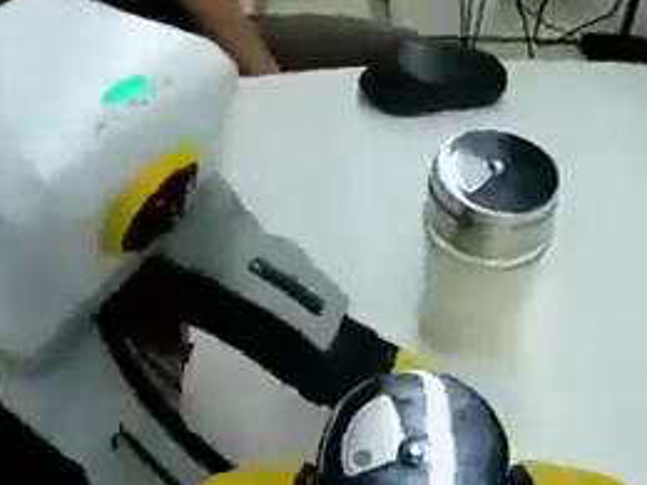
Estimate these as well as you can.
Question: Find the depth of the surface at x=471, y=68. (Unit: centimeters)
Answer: Estimated at 33.8 cm.

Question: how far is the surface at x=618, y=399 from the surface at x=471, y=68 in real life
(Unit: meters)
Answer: Somewhere around 0.242 m.

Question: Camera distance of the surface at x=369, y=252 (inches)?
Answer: 10.4 in from the camera.

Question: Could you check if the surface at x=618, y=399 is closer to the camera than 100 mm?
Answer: no

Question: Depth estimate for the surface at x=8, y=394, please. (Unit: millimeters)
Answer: That's 105 mm.

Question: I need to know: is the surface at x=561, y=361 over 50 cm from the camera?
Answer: no

